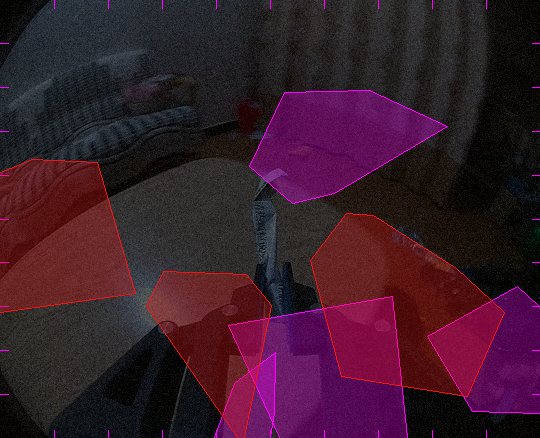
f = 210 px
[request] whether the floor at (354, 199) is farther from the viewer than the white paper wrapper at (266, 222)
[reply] yep
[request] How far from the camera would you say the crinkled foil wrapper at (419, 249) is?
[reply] ~179 mm
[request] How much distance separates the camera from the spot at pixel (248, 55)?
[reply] ~1600 mm
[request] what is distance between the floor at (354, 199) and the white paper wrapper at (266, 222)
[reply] ~1211 mm
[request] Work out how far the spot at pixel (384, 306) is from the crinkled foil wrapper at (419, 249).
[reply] ~438 mm
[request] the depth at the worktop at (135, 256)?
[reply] ~269 mm
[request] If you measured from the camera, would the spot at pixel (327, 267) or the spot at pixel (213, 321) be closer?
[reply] the spot at pixel (213, 321)
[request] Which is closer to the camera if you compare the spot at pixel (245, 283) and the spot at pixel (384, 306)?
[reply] the spot at pixel (245, 283)
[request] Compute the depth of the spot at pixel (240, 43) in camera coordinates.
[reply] ~1458 mm
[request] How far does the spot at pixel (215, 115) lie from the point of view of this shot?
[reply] ~1780 mm
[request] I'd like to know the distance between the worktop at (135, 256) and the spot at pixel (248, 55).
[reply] ~2166 mm
